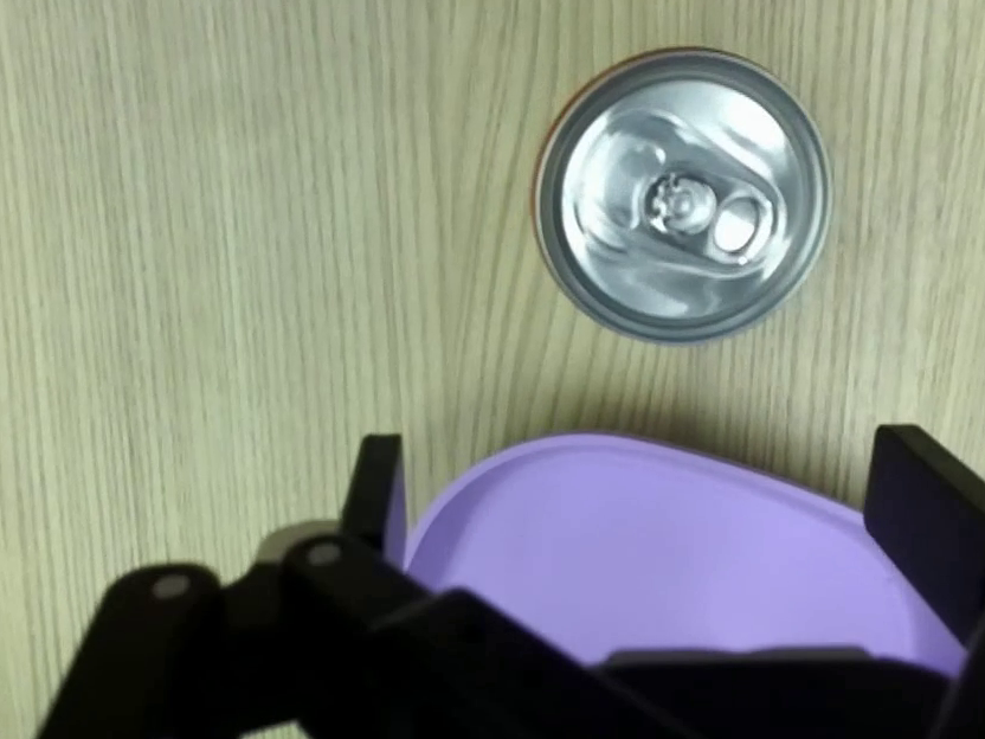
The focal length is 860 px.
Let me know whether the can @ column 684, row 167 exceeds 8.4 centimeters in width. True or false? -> false
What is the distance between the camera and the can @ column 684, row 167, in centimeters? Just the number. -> 16.0
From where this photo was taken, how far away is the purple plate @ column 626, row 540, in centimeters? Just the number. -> 28.6
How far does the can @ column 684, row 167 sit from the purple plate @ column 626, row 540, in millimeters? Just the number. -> 158
